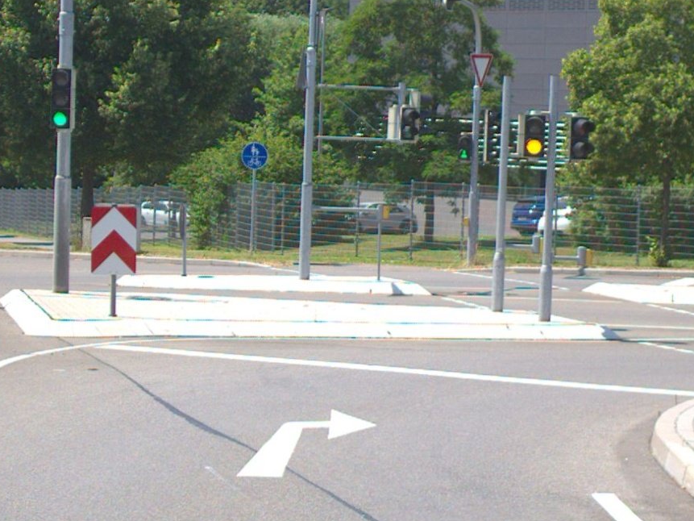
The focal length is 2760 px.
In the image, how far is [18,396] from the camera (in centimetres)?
2042

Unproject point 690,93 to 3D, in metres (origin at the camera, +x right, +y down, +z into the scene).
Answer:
(7.51, -3.62, 60.50)

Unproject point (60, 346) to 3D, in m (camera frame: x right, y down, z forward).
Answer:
(-2.83, 0.84, 27.27)

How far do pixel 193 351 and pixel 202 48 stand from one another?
144 ft

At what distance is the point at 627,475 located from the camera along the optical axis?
15.3 metres

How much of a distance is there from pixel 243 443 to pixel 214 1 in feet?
184

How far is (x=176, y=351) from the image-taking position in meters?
26.7

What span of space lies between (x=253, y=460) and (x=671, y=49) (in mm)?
46526

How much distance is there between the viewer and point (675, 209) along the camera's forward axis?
73.4 metres

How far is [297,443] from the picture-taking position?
1693cm

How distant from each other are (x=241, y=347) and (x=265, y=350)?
873mm

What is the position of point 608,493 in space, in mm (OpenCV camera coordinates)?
(1344, 1196, 14278)

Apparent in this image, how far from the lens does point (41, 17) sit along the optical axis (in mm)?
69471

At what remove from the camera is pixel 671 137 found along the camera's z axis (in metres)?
61.0

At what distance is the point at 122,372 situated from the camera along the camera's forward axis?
23.7 metres

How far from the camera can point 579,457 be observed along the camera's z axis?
16210 millimetres
